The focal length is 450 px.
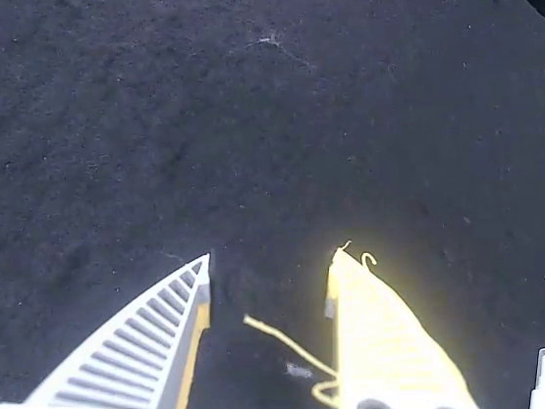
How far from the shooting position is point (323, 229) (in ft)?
0.80

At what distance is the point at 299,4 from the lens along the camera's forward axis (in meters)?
0.29

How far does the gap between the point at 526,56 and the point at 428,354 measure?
0.32 m

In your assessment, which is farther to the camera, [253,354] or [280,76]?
[280,76]

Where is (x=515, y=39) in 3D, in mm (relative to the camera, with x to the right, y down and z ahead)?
(180, -123, 336)

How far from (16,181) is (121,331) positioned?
14.4 cm

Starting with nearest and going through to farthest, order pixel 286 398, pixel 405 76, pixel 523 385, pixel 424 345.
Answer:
pixel 424 345, pixel 286 398, pixel 523 385, pixel 405 76

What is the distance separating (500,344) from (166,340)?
224mm

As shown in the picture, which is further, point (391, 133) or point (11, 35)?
point (391, 133)

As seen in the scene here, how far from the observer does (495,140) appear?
0.30 metres

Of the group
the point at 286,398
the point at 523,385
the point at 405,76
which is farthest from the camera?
the point at 405,76

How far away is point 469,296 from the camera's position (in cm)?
25.8

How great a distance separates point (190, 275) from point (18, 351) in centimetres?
11.4

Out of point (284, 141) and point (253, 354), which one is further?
point (284, 141)

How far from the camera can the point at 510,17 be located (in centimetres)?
34.2

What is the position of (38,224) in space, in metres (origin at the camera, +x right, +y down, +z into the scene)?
(-0.108, 0.009, 0.204)

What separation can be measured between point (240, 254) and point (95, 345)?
5.37 inches

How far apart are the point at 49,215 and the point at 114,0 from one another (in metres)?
0.13

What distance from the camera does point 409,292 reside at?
24.8 centimetres

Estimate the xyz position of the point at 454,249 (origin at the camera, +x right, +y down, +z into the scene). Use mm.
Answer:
(107, 27, 265)

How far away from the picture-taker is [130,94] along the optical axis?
236 millimetres

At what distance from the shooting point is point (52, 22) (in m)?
0.23

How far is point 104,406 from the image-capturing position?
3.08 inches
